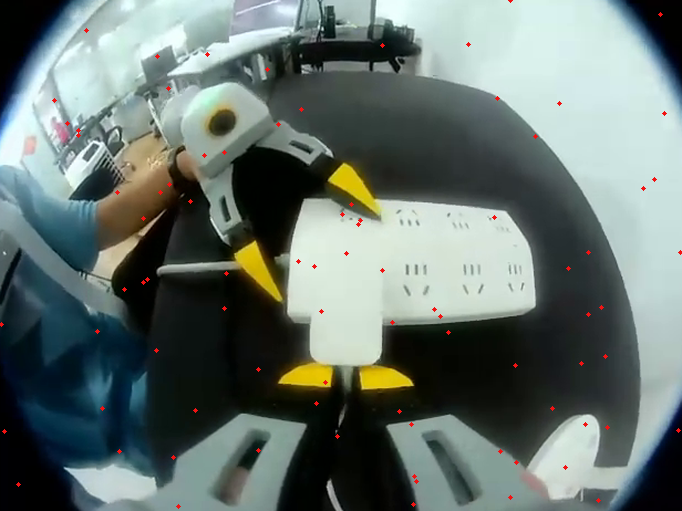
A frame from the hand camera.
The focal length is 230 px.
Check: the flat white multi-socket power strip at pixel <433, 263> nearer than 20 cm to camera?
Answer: Yes.
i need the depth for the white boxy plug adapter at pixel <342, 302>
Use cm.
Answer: 10.7 cm.
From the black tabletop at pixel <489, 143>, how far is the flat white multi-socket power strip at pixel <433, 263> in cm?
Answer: 30.3 cm.
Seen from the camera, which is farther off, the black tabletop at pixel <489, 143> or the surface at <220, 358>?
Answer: The black tabletop at pixel <489, 143>.
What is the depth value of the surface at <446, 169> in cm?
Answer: 25.4 cm.
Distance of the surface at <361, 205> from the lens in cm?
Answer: 16.7 cm.
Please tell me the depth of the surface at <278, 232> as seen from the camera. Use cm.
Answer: 20.6 cm.
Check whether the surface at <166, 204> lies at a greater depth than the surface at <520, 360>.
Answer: Yes.
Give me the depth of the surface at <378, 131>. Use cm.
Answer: 29.3 cm.
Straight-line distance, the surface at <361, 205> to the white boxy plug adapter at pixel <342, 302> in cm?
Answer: 8.5 cm.
